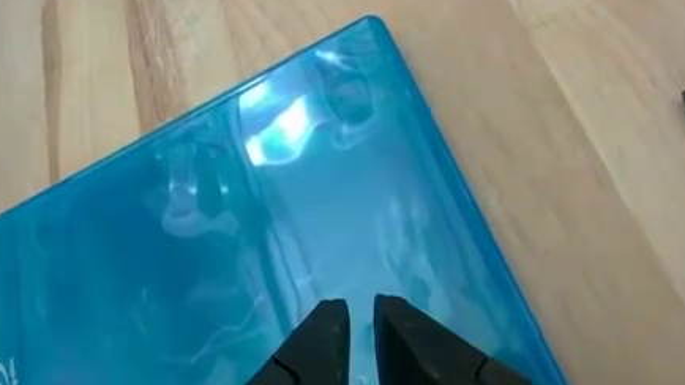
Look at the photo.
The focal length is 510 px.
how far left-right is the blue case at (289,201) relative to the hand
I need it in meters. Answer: left 0.016
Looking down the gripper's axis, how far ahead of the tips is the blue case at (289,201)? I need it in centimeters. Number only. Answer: 5.0
